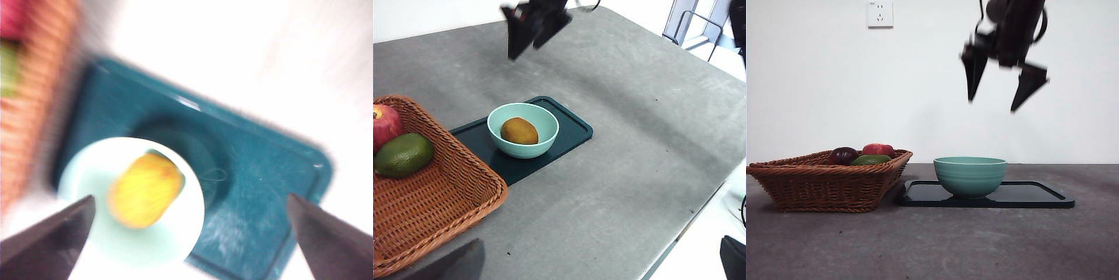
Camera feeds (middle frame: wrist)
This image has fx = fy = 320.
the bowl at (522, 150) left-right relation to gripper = left
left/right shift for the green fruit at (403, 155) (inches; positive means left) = +11
